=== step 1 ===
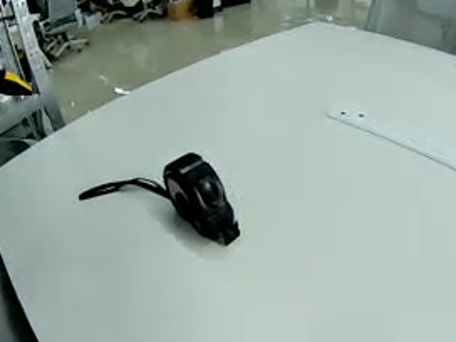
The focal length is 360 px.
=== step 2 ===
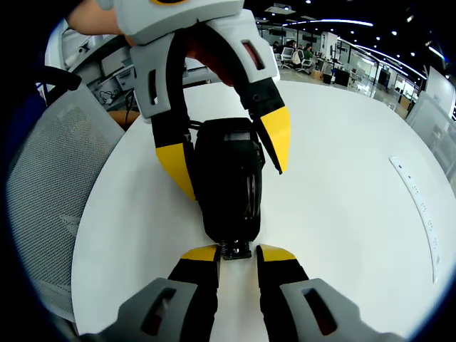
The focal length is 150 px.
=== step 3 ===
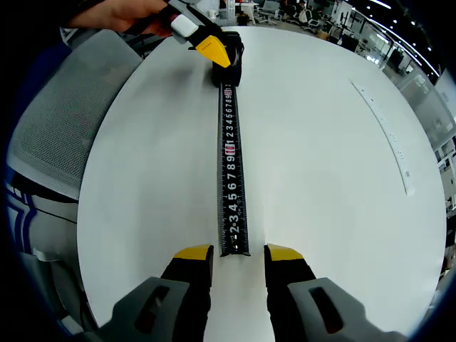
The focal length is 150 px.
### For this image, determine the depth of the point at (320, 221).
141 millimeters.

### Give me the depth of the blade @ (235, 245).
117 millimeters.

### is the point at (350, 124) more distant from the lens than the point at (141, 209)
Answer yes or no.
Yes.

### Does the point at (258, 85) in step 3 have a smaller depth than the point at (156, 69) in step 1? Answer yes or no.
Yes.

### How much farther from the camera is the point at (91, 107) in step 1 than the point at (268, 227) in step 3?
2649 millimeters.

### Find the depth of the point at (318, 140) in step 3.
177 millimeters.

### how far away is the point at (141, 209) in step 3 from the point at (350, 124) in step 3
332 millimeters.

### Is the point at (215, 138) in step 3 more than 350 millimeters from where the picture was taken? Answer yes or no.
No.

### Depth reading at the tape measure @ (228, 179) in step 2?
88 millimeters.

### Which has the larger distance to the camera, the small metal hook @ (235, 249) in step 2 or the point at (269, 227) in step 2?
The point at (269, 227) in step 2.

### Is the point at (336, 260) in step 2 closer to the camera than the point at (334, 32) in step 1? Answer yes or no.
Yes.

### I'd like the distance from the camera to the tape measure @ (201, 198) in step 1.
394 millimeters.

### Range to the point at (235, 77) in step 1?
811 millimeters.

